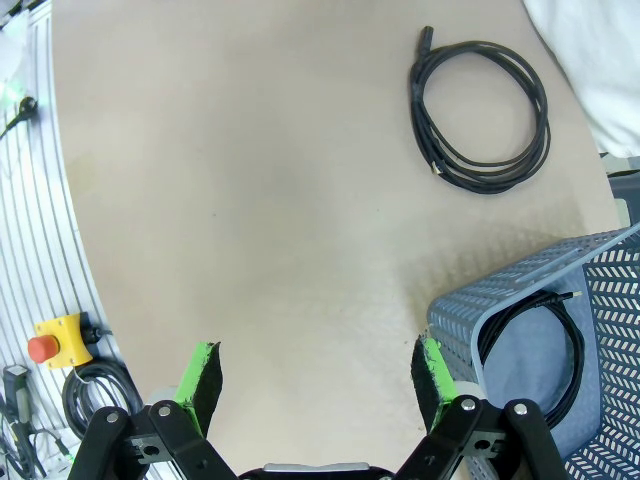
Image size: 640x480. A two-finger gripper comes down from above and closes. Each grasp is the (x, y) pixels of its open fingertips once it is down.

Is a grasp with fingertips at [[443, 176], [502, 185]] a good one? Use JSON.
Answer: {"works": false, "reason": "too_narrow"}

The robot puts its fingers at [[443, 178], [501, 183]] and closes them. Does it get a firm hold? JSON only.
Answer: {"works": false, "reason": "too_narrow"}

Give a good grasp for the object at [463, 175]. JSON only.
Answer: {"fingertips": [[454, 35], [464, 70]]}

